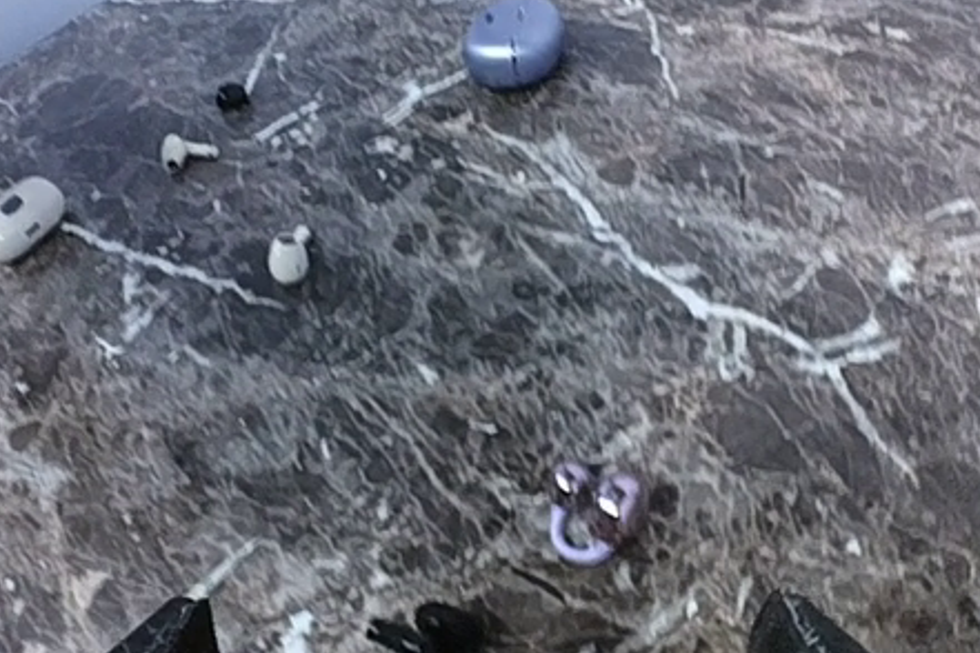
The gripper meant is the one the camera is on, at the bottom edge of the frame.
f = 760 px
I'm trying to aim at the closed blue-grey case at (516,41) — tell me the sideways and up/down shift. [centimetres] Number only. Count right and down as positive.
1.5, -3.2

Relative to where the hand is now, is the stemmed white earbud at (187,149) left or right?
left

Compute the distance along the gripper's forward axis from the finger tips to the small white case at (21,218). [centimetres] Number only.
25.5

How far ahead, along the approach direction, is the black earbud at (427,631) from the gripper fingers (centimetres)? Number only.
5.4

